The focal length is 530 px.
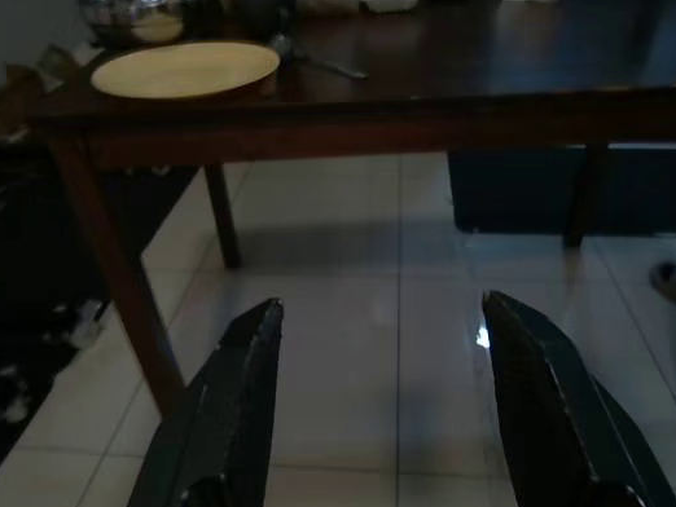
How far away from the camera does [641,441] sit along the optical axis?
0.238 feet

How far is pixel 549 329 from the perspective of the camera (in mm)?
96

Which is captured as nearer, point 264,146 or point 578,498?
point 578,498

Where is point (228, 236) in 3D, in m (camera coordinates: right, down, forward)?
(-0.289, -0.046, 1.435)

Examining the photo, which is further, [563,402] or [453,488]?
[453,488]

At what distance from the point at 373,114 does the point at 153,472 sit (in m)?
0.548

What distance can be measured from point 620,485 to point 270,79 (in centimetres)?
63.2

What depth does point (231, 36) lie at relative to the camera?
0.813 m

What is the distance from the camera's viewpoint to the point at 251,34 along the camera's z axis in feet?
2.657

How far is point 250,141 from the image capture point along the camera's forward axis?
2.005 feet

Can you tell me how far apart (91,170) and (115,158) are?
38 millimetres

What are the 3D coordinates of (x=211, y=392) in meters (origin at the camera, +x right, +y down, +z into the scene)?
(-0.019, 0.021, 0.081)

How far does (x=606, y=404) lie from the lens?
7.7 cm

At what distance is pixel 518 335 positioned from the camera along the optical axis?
92 millimetres

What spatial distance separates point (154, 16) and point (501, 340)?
786 millimetres

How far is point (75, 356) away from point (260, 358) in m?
1.275

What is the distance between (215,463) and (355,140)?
0.559m

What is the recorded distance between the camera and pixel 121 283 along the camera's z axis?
2.418 ft

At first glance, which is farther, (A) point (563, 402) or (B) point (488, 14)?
(B) point (488, 14)

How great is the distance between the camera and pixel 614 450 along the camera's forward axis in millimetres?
70

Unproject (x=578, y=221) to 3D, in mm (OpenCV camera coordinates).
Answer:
(657, -87, 1466)

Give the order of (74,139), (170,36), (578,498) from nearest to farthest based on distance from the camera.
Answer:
(578,498) < (74,139) < (170,36)

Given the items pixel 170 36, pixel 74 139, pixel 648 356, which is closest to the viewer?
pixel 74 139
